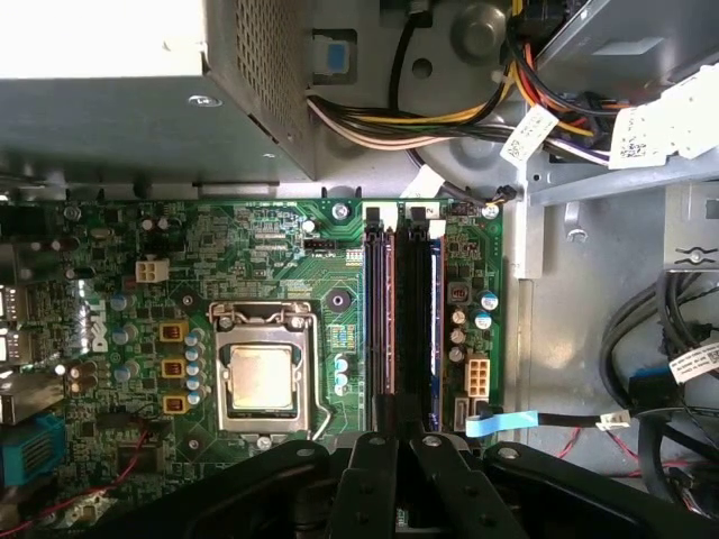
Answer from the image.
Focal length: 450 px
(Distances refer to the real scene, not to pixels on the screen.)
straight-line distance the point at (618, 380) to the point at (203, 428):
21.6 cm
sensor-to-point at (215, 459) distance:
22.8 cm
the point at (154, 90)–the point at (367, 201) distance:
14.2 cm
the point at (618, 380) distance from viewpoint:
23.0 cm
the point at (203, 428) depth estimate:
22.6 cm
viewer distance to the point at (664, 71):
17.4 cm
